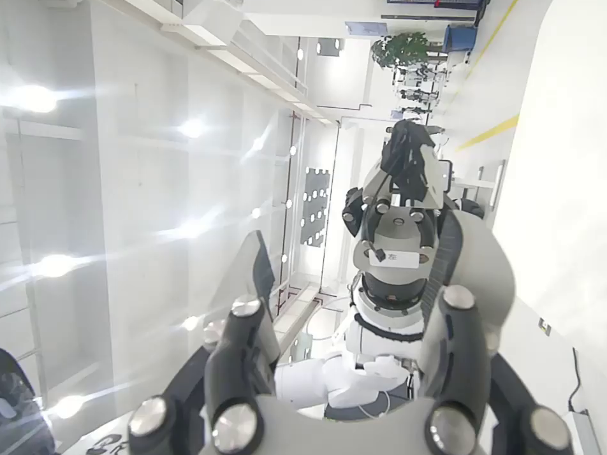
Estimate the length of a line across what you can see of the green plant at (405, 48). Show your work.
Actual size ≈ 100.3 cm
Endpoints: (371, 54), (428, 45)
Size in the image = √((428 − 371)² + (54 − 45)²) = 58 px
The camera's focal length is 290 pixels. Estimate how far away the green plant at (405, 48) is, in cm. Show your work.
Depth = focal length × actual size / size in the image = 290 × 100.3 / 58 = 501.5 cm
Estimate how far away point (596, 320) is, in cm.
31.0
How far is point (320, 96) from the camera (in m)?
7.52
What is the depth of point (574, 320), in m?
0.34
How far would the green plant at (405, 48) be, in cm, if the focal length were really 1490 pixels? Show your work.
Depth = focal length × actual size / size in the image = 1490 × 100.3 / 58 = 2576.7 cm
